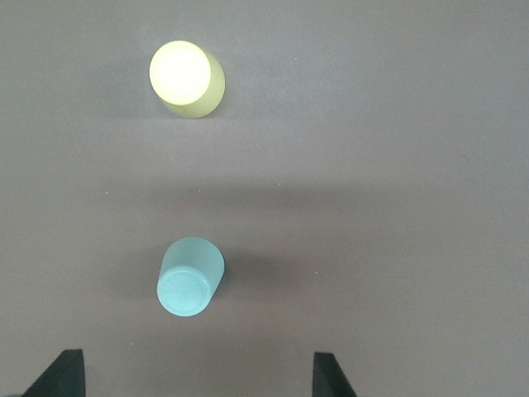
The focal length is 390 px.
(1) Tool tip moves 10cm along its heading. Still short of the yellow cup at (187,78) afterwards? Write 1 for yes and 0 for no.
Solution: 1
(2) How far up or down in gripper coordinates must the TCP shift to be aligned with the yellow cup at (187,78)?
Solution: up 165mm
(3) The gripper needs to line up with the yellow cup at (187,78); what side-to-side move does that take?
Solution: left 25mm
